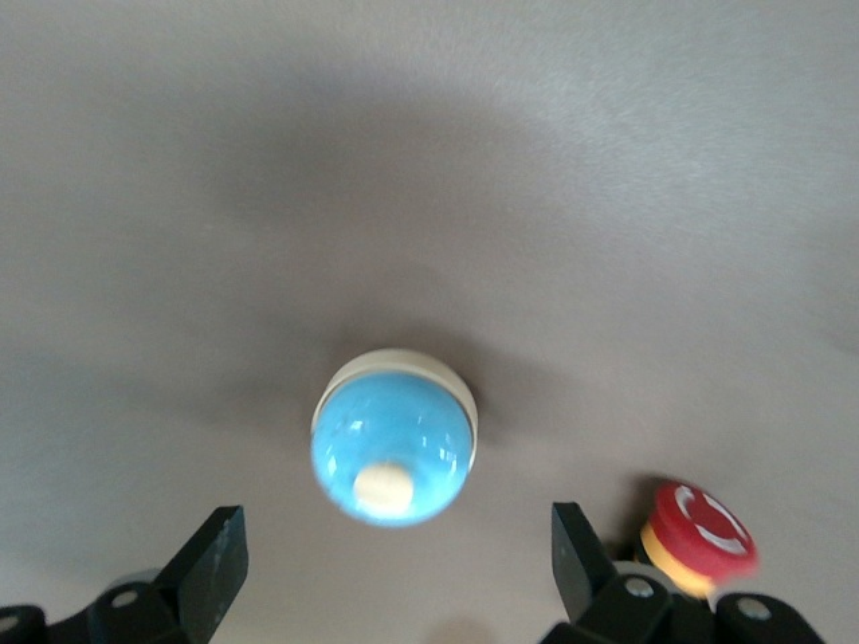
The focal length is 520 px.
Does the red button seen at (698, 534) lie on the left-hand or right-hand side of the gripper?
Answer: Right.
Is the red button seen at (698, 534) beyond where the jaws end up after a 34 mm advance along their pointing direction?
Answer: No.
